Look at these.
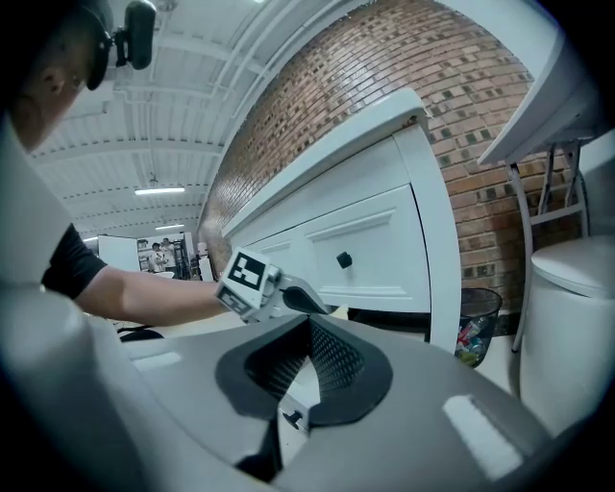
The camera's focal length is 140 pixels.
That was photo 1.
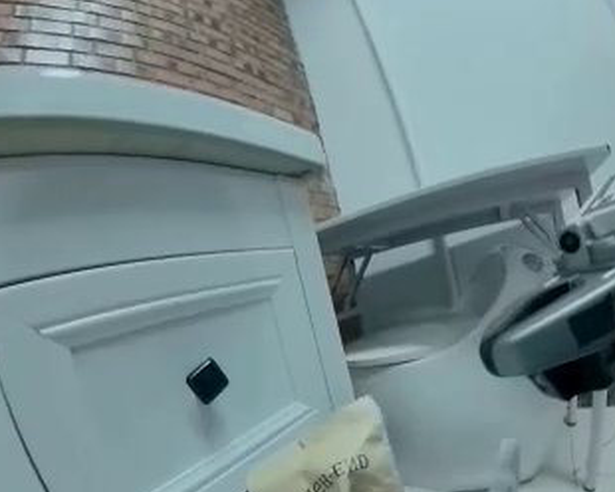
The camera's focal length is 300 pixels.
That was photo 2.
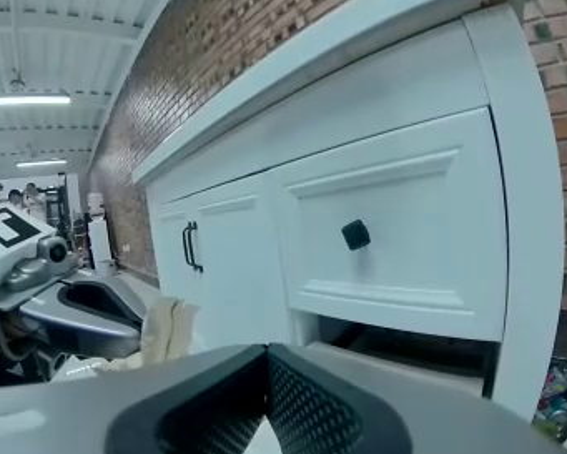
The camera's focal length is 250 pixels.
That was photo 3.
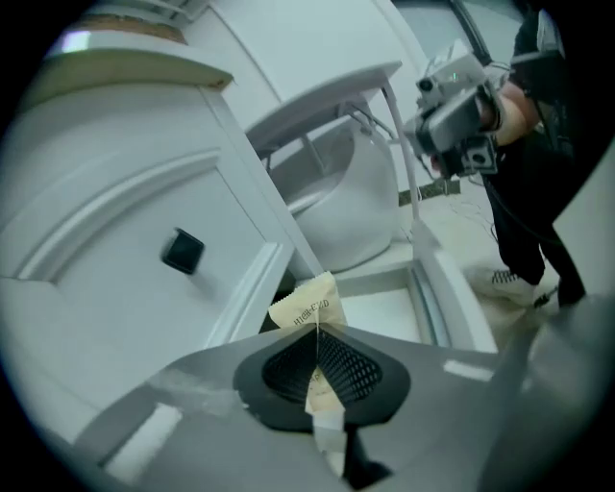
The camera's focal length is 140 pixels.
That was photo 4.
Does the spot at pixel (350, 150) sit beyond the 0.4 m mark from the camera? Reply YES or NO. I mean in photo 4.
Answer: YES
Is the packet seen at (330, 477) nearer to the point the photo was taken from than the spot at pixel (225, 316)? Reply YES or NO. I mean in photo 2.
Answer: YES
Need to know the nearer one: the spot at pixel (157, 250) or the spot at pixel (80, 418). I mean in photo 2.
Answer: spot at pixel (80, 418)
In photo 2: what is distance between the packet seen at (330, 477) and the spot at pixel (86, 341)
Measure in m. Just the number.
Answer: 0.19
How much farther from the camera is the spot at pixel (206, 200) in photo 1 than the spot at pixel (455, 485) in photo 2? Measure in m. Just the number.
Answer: 2.79
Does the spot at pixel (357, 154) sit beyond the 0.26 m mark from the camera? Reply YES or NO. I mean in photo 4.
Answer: YES
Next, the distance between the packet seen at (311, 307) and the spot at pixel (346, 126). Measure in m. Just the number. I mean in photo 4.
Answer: 1.10
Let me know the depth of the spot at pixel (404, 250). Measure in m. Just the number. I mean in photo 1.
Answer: 0.22
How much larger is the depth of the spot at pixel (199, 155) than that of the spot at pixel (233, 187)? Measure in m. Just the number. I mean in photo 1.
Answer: 0.36
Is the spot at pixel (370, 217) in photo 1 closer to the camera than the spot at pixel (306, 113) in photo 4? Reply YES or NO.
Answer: YES
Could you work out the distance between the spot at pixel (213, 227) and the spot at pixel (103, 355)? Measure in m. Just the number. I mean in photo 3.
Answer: 0.39
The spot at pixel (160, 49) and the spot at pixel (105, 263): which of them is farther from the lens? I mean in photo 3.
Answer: spot at pixel (105, 263)
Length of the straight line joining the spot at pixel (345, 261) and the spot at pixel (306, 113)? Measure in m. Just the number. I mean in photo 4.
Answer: 0.69
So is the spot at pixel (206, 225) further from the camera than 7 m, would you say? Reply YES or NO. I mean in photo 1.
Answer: NO
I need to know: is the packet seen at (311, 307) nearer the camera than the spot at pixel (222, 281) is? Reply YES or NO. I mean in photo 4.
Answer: YES
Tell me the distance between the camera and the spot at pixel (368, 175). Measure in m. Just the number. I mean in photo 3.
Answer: 0.27
